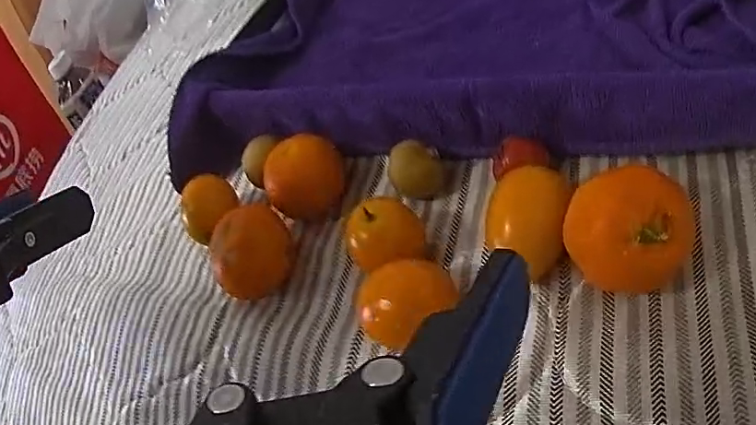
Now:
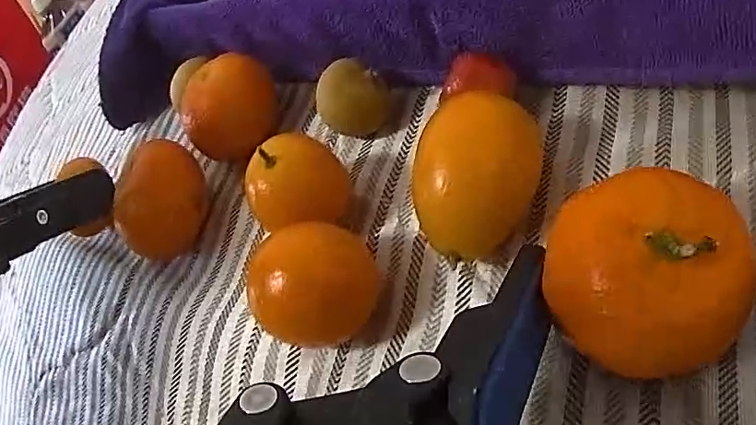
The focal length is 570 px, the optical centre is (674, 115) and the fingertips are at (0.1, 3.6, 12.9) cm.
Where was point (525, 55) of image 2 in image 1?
[550, 136]
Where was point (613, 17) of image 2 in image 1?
[612, 107]
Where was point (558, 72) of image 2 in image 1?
[573, 146]
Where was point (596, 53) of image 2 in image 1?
[600, 132]
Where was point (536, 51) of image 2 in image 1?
[556, 132]
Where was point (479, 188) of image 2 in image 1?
[533, 232]
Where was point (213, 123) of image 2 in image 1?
[295, 189]
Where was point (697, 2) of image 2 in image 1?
[670, 94]
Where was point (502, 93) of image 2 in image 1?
[541, 164]
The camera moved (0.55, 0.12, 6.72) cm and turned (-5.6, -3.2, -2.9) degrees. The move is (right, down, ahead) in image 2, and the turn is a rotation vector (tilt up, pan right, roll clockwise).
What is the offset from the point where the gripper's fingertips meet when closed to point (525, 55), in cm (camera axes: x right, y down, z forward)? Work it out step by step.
In image 1: (550, 136)
Lens distortion: small
Without the rotation = (550, 136) rotated by (5.6, 3.2, 2.9) degrees = (583, 75)
Disparity in x = 583 - 525 = 58 px
Pixels from centre = 583 - 674 = -91 px
Depth = (focal length * move right - pixels from centre * move ahead) / disparity = (570 * 0.55 - (-91) * 6.72) / 58 = (313.5 - (-611.52)) / 58 = 925.02 / 58 = 15.9 cm
Right of the camera = (x - centre x) * depth / focal length = (525 - 674) * 15.9 / 570 = -4.2 cm
Down from the camera = (y - centre y) * depth / focal length = (55 - 115) * 15.9 / 570 = -1.7 cm
Offset = (right, down, depth) - fingertips = (-4.2, -1.7, 15.9) - (0.1, 3.6, 12.9) = (-4.3, -5.3, 3.0) cm
Between the fingers? no
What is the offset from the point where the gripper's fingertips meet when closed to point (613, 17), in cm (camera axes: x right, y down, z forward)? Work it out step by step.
In image 1: (612, 107)
Lens distortion: small
Without the rotation = (612, 107) rotated by (5.6, 3.2, 2.9) degrees = (646, 49)
Disparity in x = 646 - 613 = 33 px
Pixels from centre = 646 - 674 = -28 px
Depth = (focal length * move right - pixels from centre * move ahead) / disparity = (570 * 0.55 - (-28) * 6.72) / 33 = (313.5 - (-188.16)) / 33 = 501.66 / 33 = 15.2 cm
Right of the camera = (x - centre x) * depth / focal length = (613 - 674) * 15.2 / 570 = -1.6 cm
Down from the camera = (y - centre y) * depth / focal length = (17 - 115) * 15.2 / 570 = -2.6 cm
Offset = (right, down, depth) - fingertips = (-1.6, -2.6, 15.2) - (0.1, 3.6, 12.9) = (-1.7, -6.2, 2.3) cm
Between the fingers? no
